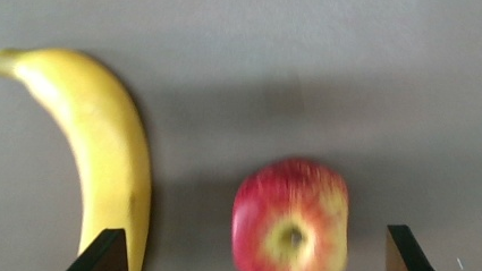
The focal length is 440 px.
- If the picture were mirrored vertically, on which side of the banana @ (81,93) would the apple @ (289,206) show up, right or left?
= right
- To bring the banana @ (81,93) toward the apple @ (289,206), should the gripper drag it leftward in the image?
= no
